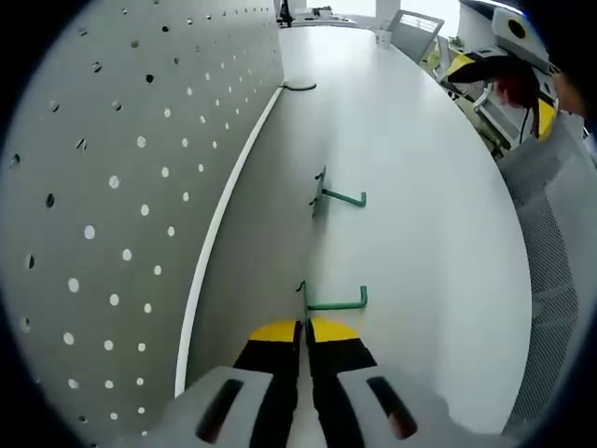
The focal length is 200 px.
For the surface at column 284, row 239 versus the surface at column 140, row 291, the deeper object is the surface at column 284, row 239.
The picture puts the surface at column 430, row 284 at a depth of 12.4cm.
Going straight from the surface at column 140, row 291 to the surface at column 406, row 313 covers 17.1cm.
By my estimate, the surface at column 450, row 335 is 10.3cm from the camera.
